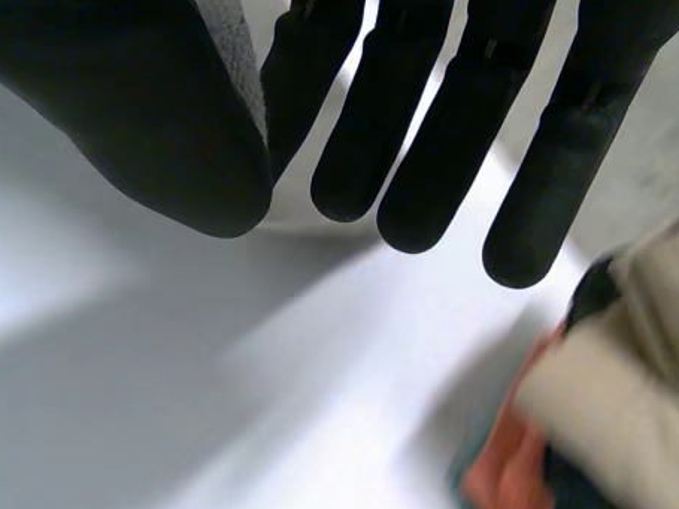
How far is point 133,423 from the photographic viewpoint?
0.719ft

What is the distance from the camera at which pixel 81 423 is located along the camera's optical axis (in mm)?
206

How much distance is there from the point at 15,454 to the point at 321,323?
6.59 inches

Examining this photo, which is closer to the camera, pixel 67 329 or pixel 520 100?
pixel 67 329

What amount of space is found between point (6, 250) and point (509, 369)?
343mm

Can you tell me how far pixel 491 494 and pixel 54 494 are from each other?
0.186 m

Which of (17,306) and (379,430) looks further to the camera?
(379,430)

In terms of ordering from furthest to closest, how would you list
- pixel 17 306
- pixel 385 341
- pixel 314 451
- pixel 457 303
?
pixel 457 303, pixel 385 341, pixel 314 451, pixel 17 306

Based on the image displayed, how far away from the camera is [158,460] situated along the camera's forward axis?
21.8cm

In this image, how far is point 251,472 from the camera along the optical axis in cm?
24.1

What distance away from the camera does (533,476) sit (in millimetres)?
263

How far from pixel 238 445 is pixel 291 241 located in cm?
13.2

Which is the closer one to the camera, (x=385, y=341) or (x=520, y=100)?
(x=385, y=341)

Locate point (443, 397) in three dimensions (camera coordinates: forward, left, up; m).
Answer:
(0.360, -0.064, -0.088)

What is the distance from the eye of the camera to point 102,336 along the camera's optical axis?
230mm

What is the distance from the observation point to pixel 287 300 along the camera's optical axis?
0.313 metres

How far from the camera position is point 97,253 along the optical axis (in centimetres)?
25.0

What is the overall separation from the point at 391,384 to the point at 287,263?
0.297 feet

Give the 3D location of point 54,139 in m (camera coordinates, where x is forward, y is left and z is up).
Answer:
(0.269, 0.131, 0.053)

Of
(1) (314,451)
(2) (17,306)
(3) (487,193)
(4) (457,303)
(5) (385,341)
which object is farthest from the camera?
(3) (487,193)

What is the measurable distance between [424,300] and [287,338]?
14.0 centimetres

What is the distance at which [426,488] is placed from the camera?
0.305 m

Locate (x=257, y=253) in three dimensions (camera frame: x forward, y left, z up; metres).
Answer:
(0.317, 0.044, 0.001)
